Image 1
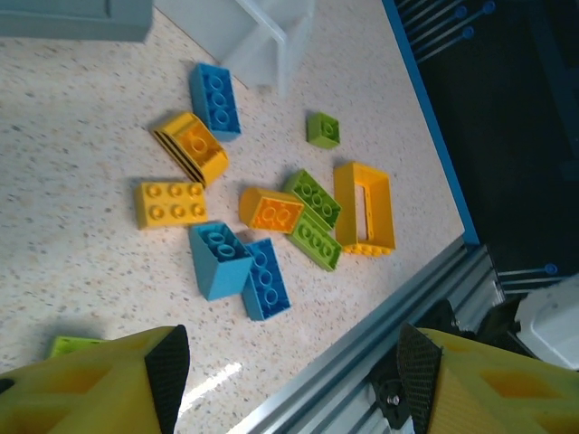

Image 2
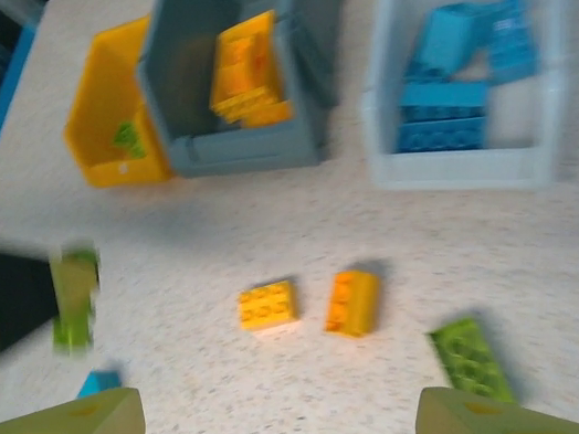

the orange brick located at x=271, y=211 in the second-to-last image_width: 1.4 inches.
